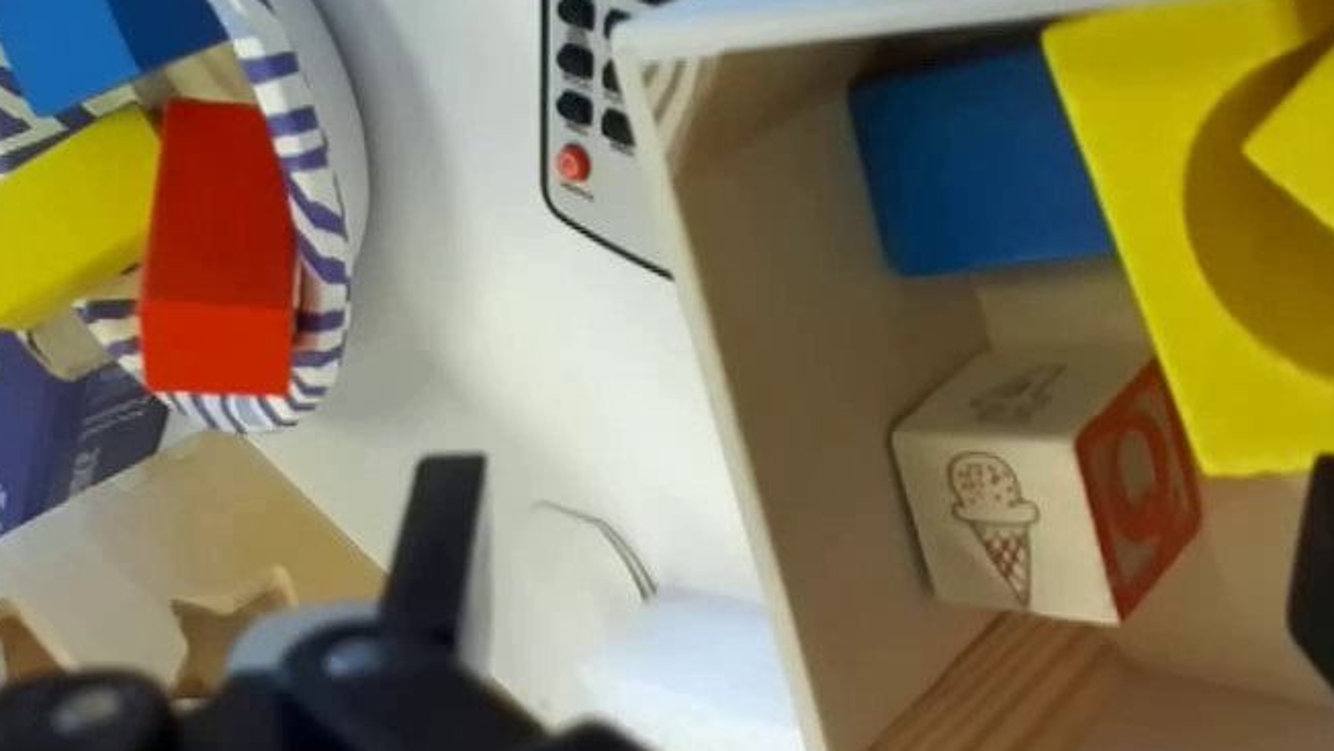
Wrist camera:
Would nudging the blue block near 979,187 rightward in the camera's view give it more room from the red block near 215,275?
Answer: yes
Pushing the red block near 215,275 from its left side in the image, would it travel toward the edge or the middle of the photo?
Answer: the middle
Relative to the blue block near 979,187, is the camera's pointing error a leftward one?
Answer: yes
